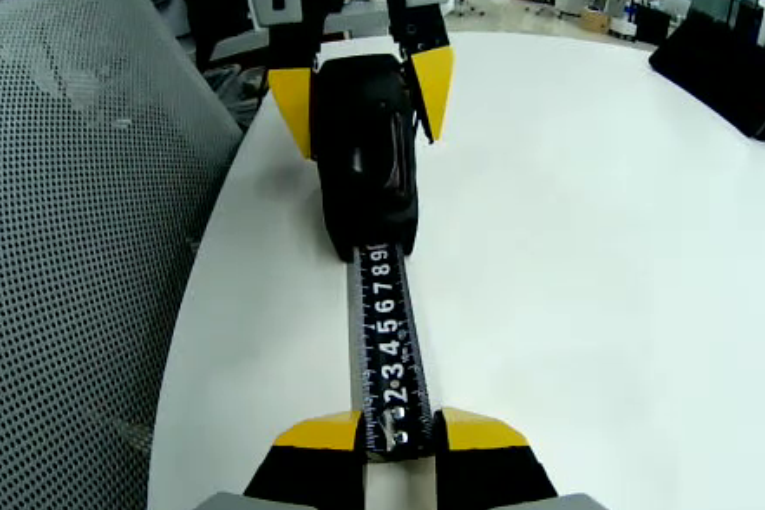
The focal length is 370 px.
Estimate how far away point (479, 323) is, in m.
0.154
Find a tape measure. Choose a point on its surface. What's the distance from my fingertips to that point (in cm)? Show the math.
Where the fingertips would meet: at (401, 409), depth ≈ 12.5 cm
Tape measure: at (394, 382), depth ≈ 12.4 cm
Forward = object depth − fingertip depth = 12.4 − 12.5 = -0.1 cm
Right of the fingertips ≈ -0.3 cm
Down from the fingertips ≈ -1.2 cm
Total distance = √(forward² + right² + down²) = √((-0.1)² + (-0.3)² + (-1.2)²) = 1.2 cm
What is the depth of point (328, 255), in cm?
18.7
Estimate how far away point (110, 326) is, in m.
0.142
